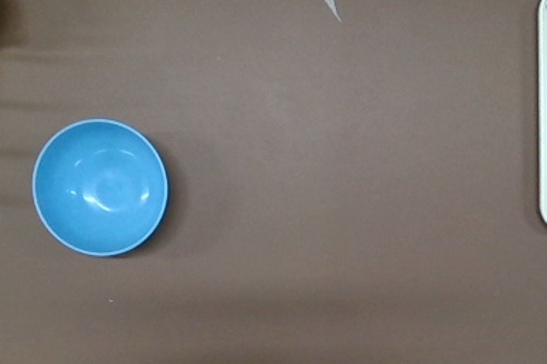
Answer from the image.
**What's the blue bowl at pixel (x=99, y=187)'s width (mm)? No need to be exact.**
133

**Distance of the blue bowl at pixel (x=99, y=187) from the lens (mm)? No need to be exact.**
581

